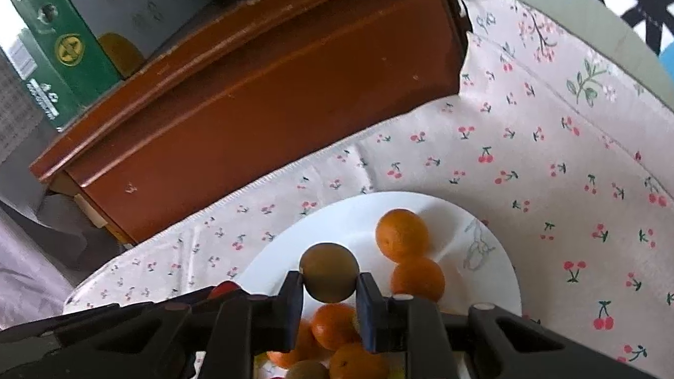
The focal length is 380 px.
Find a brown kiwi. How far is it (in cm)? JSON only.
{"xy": [327, 266], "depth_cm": 14.3}
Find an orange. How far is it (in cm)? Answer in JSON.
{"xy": [400, 235], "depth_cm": 22.3}
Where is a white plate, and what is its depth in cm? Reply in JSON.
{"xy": [478, 271], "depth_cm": 20.4}
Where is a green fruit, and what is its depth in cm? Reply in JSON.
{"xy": [305, 370], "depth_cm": 18.8}
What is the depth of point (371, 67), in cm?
32.7
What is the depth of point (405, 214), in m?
0.229
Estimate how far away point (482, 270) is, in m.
0.202
